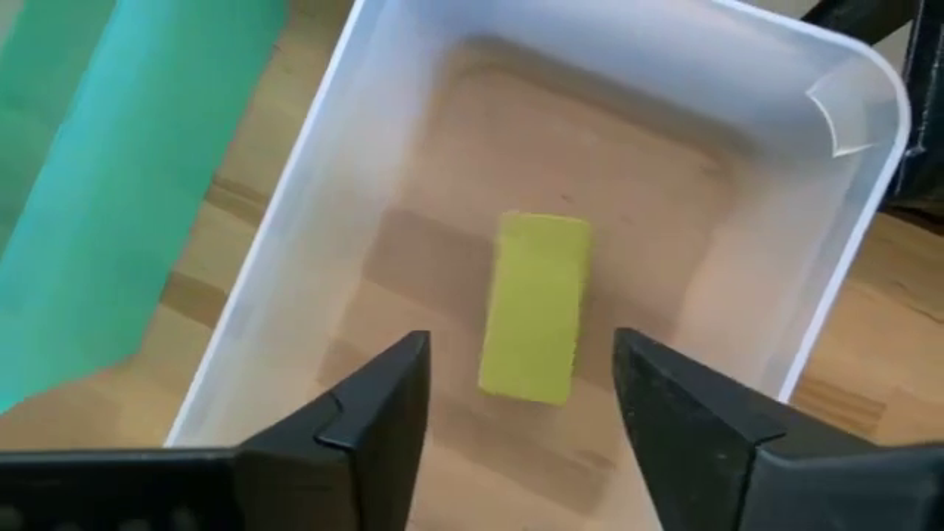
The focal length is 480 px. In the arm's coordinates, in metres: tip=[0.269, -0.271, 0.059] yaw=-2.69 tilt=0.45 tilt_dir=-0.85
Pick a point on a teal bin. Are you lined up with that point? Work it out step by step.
Teal bin: at (129, 73)
Going straight down, the gripper lands at: (533, 334)
Error right in the picture ≈ -0.110 m
Error up in the picture ≈ 0.072 m
Picture right, in the arm's axes = (cos(yaw), sin(yaw)) = (cos(-2.69), sin(-2.69)) = (-0.900, -0.436)
Picture up, in the arm's axes = (-sin(yaw), cos(yaw)) = (0.436, -0.900)
Move = error right * picture right + error up * picture up = -0.110 * (-0.900, -0.436) + 0.072 * (0.436, -0.900) = (0.130, -0.017) m
New position = tip + move = (0.269, -0.271) + (0.130, -0.017) = (0.399, -0.288) m
Distance to move = sqrt(0.130^2 + (-0.017)^2) = 0.131 m
Lined up (within 0.02 m)? 0.131 >= 0.02, so no
